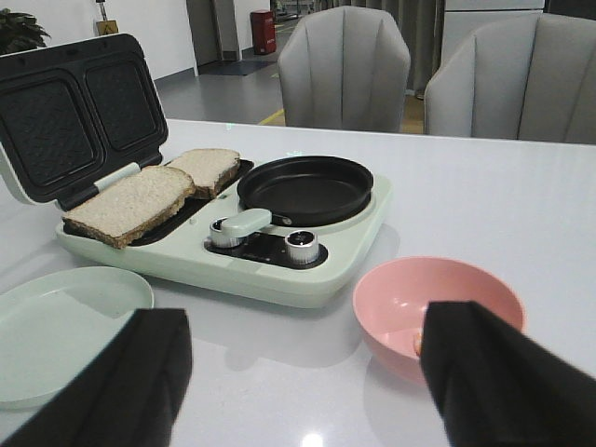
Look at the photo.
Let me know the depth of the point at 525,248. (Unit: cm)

About 53.7 centimetres.

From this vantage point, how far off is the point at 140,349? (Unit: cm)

The point at 140,349 sits about 9.4 centimetres away.

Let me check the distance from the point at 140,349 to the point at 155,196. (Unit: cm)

roughly 46.5 centimetres

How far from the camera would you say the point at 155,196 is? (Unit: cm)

I'd estimate 53.8 centimetres.

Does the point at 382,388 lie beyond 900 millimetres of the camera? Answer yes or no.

No.

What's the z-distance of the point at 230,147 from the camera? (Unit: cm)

Estimated at 91.1 centimetres.

